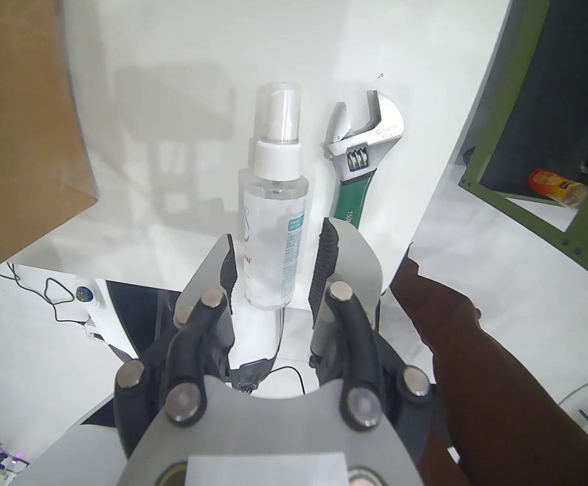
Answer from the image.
### What is the depth value of point x=89, y=123? (in millimetres)
144

### What is the depth value of point x=50, y=419? (in millimetres)
1833

### What is the depth value of point x=248, y=221? (in millimetres)
146

### What is the depth value of point x=279, y=67? (in millimetres)
127

### What is the depth value of point x=110, y=425? (in millimetres)
441

### What is the depth value of point x=82, y=104? (in millimetres)
138

### If I'm looking through this camera, how far away is point x=410, y=201? (in millimetres)
166

